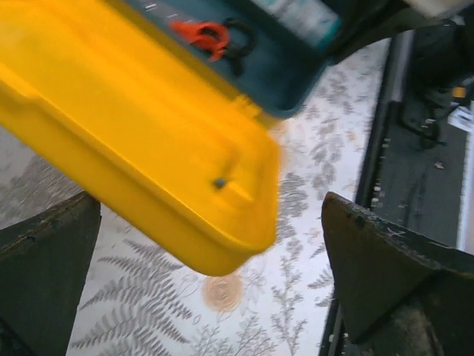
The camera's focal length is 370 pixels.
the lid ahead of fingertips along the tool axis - 10.5 centimeters
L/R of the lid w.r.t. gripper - Left
